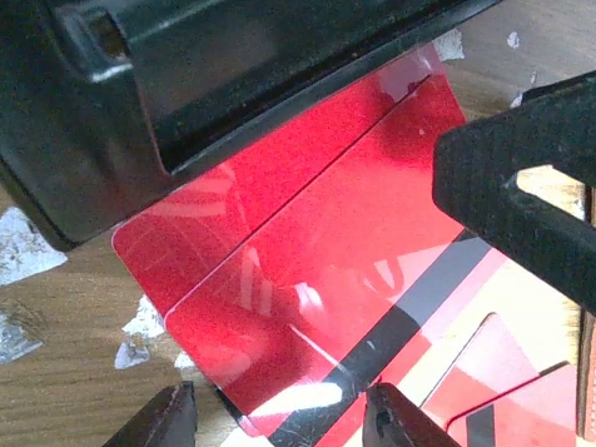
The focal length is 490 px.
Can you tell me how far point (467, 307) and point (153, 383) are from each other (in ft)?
0.273

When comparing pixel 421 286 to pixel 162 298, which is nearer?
pixel 162 298

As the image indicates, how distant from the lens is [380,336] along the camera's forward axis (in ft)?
0.384

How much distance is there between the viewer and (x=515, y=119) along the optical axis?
8.1cm

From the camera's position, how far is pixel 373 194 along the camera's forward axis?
11.4 centimetres

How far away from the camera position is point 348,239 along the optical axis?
0.364 ft

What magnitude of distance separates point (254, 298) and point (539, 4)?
110mm

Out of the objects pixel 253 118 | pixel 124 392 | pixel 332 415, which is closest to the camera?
pixel 253 118

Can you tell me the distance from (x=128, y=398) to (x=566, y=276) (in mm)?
80

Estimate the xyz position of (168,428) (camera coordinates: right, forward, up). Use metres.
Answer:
(-0.021, 0.079, -0.034)

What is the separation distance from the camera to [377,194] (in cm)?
11.4

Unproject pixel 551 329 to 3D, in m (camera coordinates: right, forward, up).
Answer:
(0.077, 0.150, -0.032)

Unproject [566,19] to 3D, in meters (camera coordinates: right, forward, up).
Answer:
(0.075, 0.141, 0.057)

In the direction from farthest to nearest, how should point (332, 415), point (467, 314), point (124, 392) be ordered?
point (467, 314) → point (332, 415) → point (124, 392)

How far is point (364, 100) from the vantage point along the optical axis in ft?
0.363

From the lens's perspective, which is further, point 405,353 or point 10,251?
point 405,353

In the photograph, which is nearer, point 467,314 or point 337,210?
point 337,210

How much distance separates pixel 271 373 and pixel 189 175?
5.8 cm

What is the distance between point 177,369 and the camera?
9.4cm

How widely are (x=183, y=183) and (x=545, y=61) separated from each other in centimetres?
12.0

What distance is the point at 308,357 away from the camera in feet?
0.353

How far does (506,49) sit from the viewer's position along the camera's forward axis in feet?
0.429

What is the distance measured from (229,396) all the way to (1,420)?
0.042 m
